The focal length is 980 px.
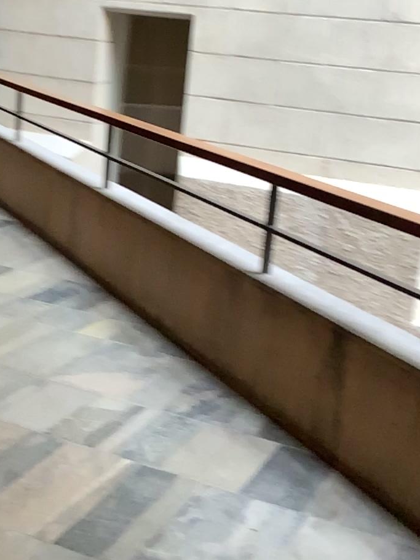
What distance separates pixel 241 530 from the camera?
120 inches

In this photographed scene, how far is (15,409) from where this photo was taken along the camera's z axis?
3699 millimetres

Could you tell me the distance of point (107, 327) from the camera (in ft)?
15.7

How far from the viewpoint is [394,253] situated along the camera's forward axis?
3.37 meters

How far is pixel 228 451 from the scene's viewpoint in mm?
3567

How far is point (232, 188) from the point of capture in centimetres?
468

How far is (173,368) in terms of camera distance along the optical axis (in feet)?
14.1

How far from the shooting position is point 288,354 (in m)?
3.83

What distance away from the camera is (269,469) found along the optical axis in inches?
136
